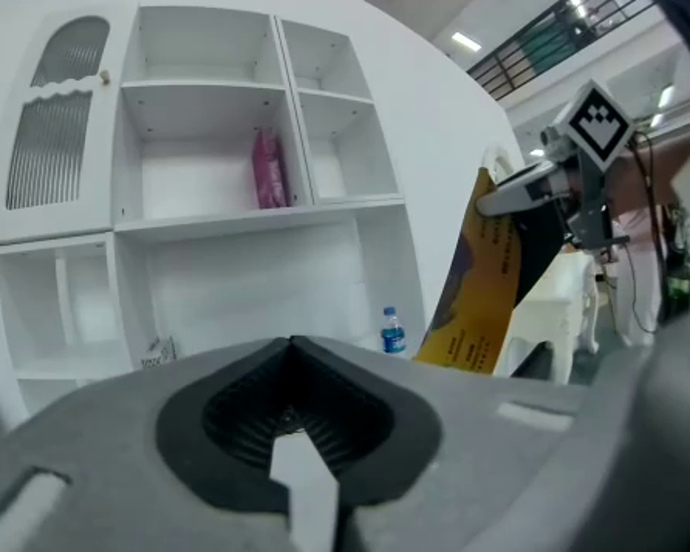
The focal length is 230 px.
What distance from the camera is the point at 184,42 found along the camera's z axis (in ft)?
1.219

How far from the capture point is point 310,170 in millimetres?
480

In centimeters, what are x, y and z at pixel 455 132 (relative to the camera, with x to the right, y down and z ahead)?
(68.9, -80.0, 118.9)

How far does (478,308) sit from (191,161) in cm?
74.4

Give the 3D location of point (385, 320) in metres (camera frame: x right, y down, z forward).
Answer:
(0.111, 0.121, 0.650)

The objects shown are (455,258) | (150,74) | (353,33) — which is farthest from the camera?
(353,33)

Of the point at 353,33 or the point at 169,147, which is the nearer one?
the point at 169,147

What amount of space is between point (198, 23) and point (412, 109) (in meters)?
1.023

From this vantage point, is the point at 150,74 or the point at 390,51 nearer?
the point at 150,74

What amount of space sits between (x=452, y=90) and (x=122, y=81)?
5.822 feet

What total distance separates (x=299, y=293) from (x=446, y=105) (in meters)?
1.381

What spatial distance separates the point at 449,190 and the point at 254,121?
0.976 metres

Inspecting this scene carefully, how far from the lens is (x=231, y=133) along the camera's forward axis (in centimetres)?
56.0

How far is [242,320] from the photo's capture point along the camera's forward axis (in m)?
0.677

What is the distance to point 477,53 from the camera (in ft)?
9.633

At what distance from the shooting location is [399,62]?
994 millimetres

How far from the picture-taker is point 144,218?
0.470 meters

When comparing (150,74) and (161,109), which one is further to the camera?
(150,74)

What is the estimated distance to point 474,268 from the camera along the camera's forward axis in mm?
272

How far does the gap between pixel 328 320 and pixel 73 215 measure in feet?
2.489

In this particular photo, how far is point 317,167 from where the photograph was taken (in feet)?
2.468

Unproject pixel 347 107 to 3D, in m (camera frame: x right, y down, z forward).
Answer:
(0.027, -0.487, 0.577)

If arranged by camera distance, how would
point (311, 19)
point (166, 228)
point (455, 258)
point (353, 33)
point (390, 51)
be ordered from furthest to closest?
point (390, 51)
point (353, 33)
point (311, 19)
point (166, 228)
point (455, 258)
